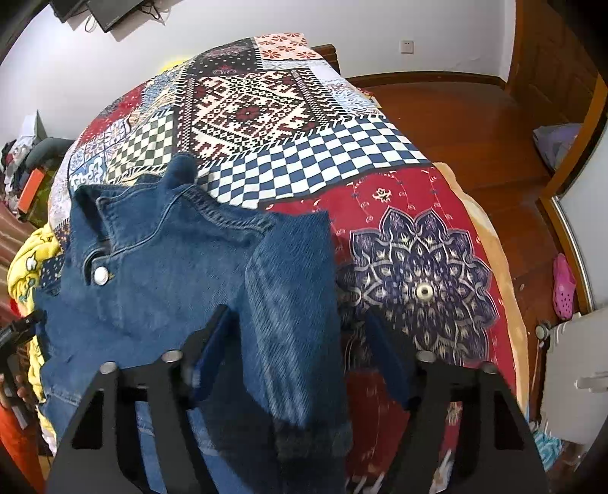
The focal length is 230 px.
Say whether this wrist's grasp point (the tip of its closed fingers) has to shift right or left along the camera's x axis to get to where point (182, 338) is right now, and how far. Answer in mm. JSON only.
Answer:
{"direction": "left", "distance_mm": 77}

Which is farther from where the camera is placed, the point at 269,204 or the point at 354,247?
the point at 269,204

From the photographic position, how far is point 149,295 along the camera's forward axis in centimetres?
15.7

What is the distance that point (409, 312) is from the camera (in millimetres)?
120

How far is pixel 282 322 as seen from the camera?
0.086 m

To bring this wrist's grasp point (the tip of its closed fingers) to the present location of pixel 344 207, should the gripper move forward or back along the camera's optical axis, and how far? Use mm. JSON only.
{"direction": "forward", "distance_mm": 42}

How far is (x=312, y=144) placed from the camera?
23.0 cm

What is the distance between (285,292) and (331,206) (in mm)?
106

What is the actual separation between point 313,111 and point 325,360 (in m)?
0.288

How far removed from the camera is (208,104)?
0.977 feet

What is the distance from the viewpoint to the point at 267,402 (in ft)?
0.259

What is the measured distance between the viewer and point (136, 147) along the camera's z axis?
10.75 inches

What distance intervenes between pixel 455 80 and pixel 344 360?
5.936 feet

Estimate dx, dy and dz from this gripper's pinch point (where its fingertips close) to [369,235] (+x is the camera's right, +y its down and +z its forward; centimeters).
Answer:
(4.7, -4.7, 2.3)

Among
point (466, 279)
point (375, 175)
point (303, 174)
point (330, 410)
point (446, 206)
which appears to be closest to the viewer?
point (330, 410)

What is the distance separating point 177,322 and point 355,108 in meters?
0.294

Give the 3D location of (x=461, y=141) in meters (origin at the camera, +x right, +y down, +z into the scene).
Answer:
(0.759, -0.505, 0.794)

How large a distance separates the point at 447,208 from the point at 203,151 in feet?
0.930

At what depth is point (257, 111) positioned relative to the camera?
29.0 centimetres

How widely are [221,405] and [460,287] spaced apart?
0.516 ft

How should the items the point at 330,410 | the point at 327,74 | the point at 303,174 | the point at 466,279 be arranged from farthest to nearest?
the point at 327,74
the point at 303,174
the point at 466,279
the point at 330,410

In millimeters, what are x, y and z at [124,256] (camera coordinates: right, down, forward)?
(-157, 5, 172)

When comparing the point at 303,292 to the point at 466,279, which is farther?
the point at 466,279

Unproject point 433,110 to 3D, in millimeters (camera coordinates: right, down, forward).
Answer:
(714, -736, 907)

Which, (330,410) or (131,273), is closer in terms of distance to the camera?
(330,410)

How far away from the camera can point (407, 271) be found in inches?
5.18

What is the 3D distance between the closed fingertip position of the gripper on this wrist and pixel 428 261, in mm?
88
